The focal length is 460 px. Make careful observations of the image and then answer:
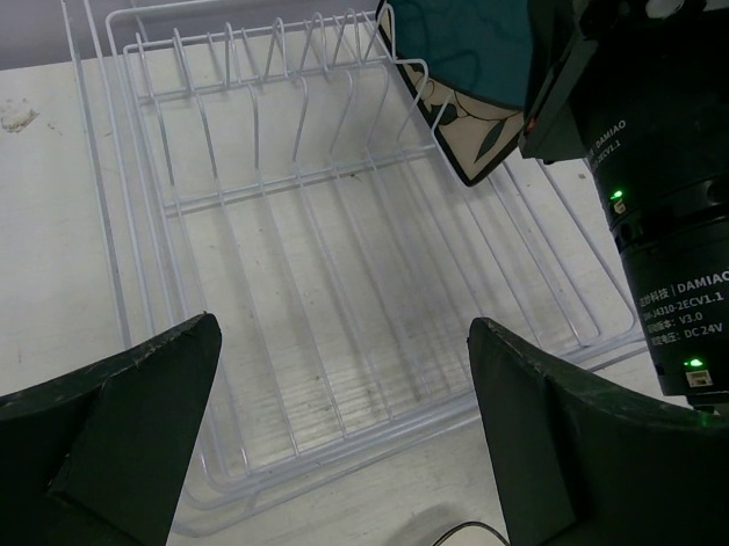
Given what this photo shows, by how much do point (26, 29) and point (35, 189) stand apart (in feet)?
0.447

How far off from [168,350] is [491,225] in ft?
1.011

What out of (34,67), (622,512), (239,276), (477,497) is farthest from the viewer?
(34,67)

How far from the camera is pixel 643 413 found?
0.230 feet

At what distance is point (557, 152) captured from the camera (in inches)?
7.82

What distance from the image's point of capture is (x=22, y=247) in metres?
0.309

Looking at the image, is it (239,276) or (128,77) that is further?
(128,77)

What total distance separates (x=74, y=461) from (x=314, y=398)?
9.04 inches

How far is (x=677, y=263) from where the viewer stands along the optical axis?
0.449 feet

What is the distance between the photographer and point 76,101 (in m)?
0.360

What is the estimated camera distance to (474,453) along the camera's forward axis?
0.990 ft

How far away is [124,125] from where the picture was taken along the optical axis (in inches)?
14.07

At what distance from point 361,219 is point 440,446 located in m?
0.175

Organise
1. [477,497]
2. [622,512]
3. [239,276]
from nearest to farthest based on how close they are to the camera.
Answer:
[622,512] < [477,497] < [239,276]

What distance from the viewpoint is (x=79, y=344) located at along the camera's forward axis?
0.290 m

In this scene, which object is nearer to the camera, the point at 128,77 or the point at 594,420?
the point at 594,420

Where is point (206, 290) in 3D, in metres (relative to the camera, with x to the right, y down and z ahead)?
(-0.111, 0.012, 0.317)

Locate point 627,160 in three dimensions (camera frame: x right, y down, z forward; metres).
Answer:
(0.087, -0.037, 0.150)

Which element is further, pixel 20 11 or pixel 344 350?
pixel 20 11

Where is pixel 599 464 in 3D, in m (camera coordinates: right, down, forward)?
(0.035, 0.029, 0.068)

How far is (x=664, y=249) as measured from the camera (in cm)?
14.0

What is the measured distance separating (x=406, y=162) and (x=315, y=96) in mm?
101

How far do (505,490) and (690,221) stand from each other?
96 millimetres
